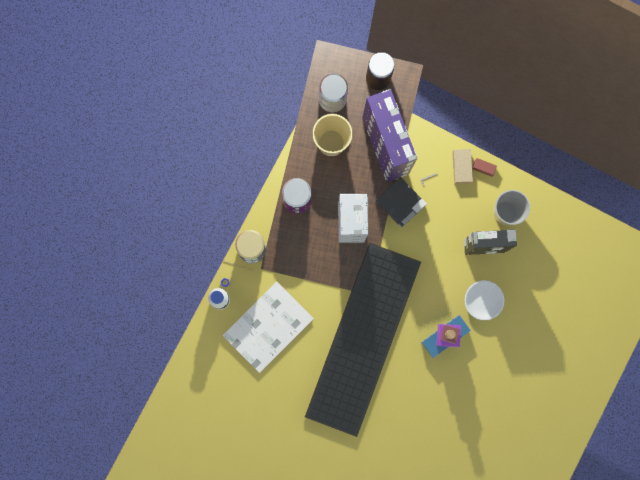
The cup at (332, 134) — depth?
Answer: 2.84 m
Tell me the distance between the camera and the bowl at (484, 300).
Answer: 2.81 m
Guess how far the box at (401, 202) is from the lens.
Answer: 2.80 m
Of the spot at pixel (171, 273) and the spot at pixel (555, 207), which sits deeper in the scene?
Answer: the spot at pixel (171, 273)
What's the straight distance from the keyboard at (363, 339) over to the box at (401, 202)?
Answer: 0.33 m
